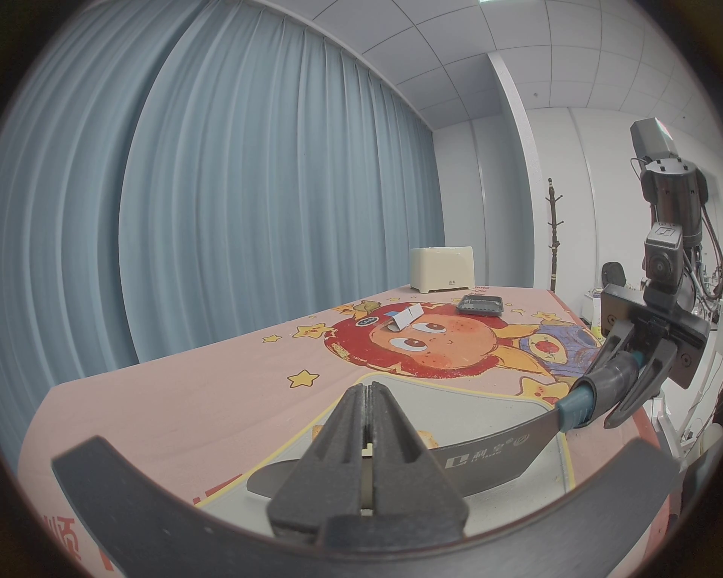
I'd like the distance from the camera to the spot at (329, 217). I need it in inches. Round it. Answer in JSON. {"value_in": 43}
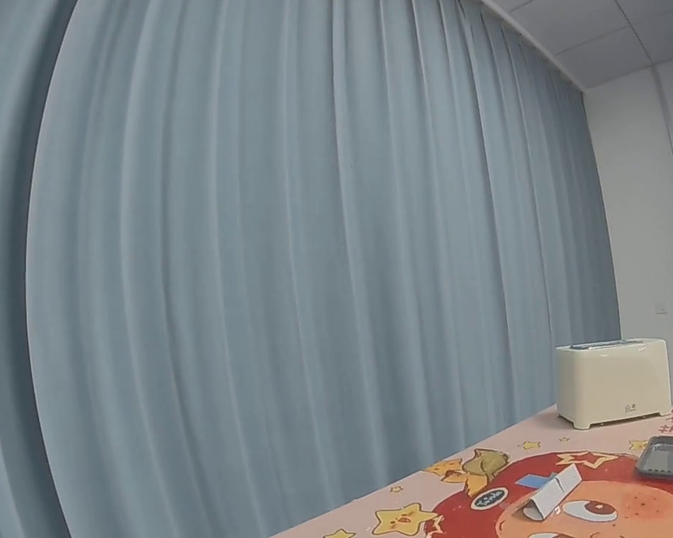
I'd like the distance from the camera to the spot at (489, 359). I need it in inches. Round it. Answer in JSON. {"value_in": 55}
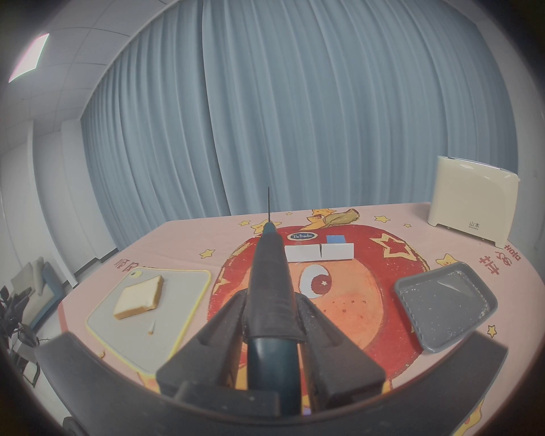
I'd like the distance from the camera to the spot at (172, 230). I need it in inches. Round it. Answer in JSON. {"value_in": 19}
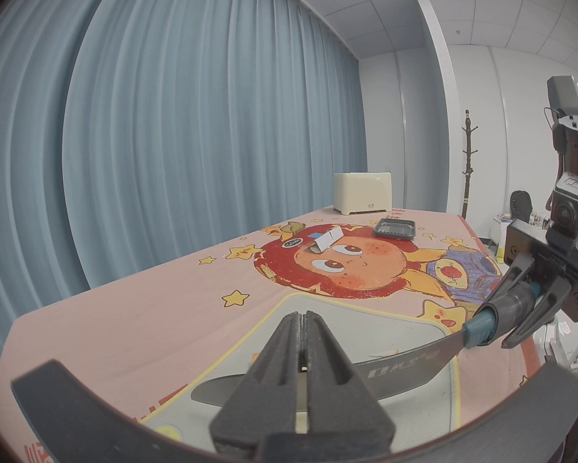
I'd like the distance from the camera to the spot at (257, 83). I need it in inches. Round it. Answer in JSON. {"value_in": 36}
